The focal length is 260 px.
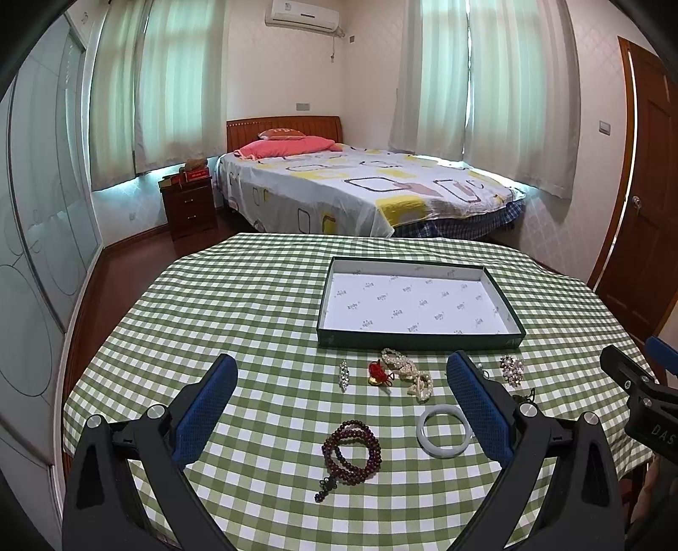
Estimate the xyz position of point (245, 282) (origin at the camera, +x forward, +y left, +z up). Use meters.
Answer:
(0.506, 0.198, 0.003)

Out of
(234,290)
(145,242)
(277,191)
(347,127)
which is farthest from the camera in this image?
(347,127)

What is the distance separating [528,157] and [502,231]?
62.8 centimetres

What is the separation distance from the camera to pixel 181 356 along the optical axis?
0.334m

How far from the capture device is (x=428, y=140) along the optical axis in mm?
1842

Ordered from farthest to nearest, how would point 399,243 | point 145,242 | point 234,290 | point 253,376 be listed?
point 145,242 > point 399,243 > point 234,290 > point 253,376

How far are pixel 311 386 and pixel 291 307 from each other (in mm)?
165

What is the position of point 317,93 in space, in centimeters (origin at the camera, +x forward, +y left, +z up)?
(238.4, 29.4, 218.3)

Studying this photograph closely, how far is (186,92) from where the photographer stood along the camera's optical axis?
154.4 centimetres

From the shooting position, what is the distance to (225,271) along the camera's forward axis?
1.778 ft

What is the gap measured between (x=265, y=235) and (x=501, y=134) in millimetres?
1732

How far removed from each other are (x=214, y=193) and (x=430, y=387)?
253.1cm

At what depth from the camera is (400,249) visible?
2.204 ft

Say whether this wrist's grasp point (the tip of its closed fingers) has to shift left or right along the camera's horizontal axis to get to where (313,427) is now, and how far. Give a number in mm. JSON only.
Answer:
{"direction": "left", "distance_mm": 33}

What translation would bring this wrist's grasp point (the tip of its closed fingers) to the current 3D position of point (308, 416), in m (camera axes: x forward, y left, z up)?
(0.145, 0.040, -0.120)

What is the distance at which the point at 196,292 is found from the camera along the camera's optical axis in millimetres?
472

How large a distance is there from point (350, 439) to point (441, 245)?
23.43 inches

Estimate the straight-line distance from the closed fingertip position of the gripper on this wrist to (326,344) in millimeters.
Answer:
242

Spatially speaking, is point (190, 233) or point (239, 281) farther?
point (190, 233)

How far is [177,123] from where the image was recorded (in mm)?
1642

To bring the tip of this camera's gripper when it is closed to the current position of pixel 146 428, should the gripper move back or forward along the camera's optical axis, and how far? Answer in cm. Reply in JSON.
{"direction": "back", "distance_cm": 7.6}

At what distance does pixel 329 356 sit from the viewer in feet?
1.167

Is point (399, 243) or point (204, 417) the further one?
point (399, 243)

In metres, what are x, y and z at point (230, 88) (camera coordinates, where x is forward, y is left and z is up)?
(1.834, 1.098, 1.908)

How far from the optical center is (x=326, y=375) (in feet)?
1.076

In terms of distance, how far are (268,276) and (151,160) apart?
7.041 feet

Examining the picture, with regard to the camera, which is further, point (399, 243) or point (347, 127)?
point (347, 127)
